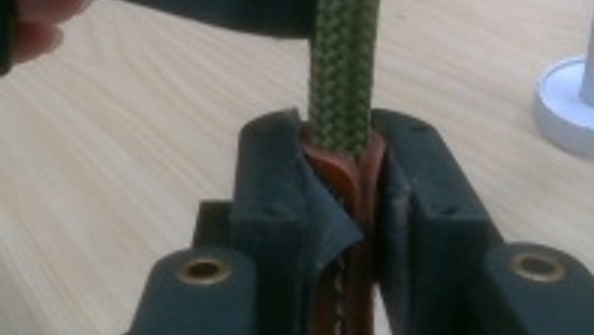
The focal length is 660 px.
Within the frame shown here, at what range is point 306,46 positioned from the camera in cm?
38.5

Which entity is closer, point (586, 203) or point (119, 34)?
point (586, 203)

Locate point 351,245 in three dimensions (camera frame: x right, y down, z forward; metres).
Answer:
(0.007, 0.010, 0.088)

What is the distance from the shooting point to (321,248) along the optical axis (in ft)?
0.283

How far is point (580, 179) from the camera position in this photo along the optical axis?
0.935 ft

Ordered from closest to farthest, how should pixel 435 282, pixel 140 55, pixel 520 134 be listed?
pixel 435 282
pixel 520 134
pixel 140 55

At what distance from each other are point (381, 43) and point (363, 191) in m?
0.299

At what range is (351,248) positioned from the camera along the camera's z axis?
0.089 metres

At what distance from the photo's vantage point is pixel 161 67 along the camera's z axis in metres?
0.387

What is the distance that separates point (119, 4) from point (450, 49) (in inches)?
9.25

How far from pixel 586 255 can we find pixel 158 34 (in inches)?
11.14

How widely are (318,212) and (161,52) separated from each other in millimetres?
333

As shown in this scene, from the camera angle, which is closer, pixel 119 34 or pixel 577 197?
pixel 577 197

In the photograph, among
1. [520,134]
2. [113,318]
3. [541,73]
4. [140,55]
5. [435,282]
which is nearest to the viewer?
[435,282]

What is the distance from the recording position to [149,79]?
0.379 m

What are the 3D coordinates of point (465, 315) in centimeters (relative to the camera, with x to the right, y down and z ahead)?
(2.0, 1.7, 8.0)

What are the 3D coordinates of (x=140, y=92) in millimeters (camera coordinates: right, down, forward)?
(-90, -44, 372)

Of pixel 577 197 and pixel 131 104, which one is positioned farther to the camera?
pixel 131 104

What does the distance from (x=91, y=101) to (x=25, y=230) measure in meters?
0.097

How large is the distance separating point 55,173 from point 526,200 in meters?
0.223

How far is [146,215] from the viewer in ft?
0.984

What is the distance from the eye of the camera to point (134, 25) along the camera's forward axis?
43.0 centimetres

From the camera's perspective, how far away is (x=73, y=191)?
31.7 cm
